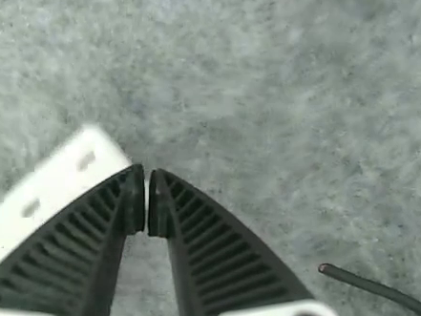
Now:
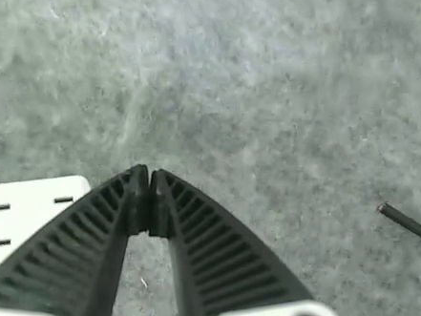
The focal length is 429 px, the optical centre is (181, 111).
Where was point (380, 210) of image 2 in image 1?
[321, 271]
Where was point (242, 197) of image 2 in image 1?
[165, 271]
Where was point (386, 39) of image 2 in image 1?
[316, 68]
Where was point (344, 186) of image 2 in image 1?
[280, 244]
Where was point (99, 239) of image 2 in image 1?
on the gripper
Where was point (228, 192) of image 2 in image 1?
[148, 267]
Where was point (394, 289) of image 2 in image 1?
out of view
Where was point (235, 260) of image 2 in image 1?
on the gripper
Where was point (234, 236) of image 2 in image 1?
on the gripper
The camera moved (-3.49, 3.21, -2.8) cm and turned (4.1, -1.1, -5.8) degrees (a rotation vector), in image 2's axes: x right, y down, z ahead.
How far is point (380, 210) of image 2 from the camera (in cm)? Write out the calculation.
Same point in image 1: (321, 271)
Lens distortion: small
With the camera's turn undone = (321, 271) rotated by (-4.1, 1.1, 5.8) degrees = (316, 323)
Parallax in y = 323 - 210 = 113 px
Pixels from centre = 323 - 111 = 212 px
Depth = (focal length * move down - pixels from centre * move ahead) / parallax = (429 * 3.21 - 212 * (-2.8)) / 113 = (1377.09 - (-593.6)) / 113 = 1970.69 / 113 = 17.4 cm
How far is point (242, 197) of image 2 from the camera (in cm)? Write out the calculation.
Same point in image 1: (165, 271)
Lens distortion: small
With the camera's turn undone = (165, 271) rotated by (-4.1, 1.1, 5.8) degrees = (155, 305)
Parallax in y = 305 - 197 = 108 px
Pixels from centre = 305 - 111 = 194 px
Depth = (focal length * move down - pixels from centre * move ahead) / parallax = (429 * 3.21 - 194 * (-2.8)) / 108 = (1377.09 - (-543.2)) / 108 = 1920.29 / 108 = 17.8 cm
